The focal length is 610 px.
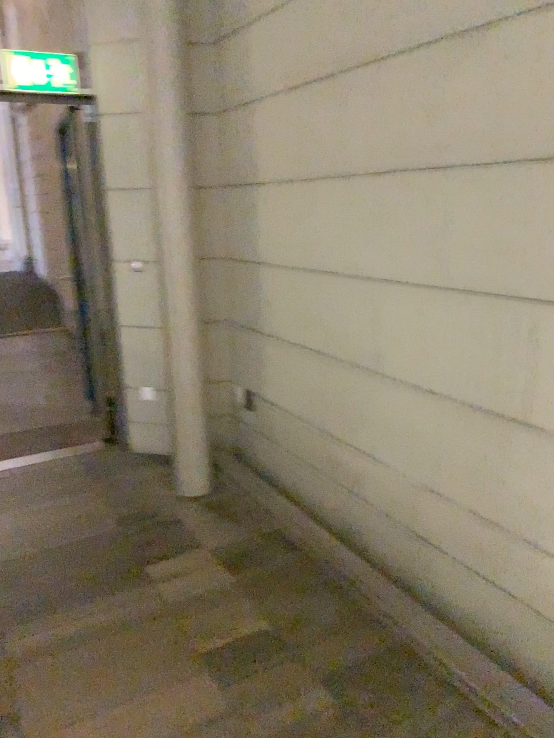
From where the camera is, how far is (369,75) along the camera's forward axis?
2.30 metres

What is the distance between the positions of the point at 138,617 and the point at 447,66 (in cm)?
225

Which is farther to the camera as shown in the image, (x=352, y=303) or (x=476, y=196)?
(x=352, y=303)

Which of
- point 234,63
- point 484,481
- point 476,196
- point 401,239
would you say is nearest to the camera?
point 476,196

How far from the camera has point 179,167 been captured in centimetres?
296

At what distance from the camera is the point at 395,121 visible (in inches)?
87.2

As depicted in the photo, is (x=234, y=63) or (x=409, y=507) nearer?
(x=409, y=507)

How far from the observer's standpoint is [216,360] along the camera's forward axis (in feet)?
12.8

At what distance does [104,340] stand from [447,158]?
2.55 m

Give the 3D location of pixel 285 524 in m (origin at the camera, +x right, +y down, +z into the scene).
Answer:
(0.05, 0.78, 2.92)

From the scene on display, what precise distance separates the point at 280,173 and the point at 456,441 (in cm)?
154

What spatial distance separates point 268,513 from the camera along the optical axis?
3.08 metres

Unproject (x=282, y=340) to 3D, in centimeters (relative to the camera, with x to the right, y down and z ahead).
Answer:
(4, -11, 317)

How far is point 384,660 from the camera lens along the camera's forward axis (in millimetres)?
2123

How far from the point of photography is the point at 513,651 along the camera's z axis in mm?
2098

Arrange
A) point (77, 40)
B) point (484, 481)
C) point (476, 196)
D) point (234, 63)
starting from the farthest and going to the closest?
point (77, 40)
point (234, 63)
point (484, 481)
point (476, 196)

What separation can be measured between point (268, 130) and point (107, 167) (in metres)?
1.11

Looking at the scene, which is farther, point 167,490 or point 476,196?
point 167,490

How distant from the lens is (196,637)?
7.38ft

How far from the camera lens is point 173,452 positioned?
332 centimetres

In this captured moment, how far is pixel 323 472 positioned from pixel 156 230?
1.51m

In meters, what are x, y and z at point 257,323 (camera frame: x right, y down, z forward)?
(-0.10, -0.21, 3.38)

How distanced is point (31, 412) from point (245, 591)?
2.49 meters
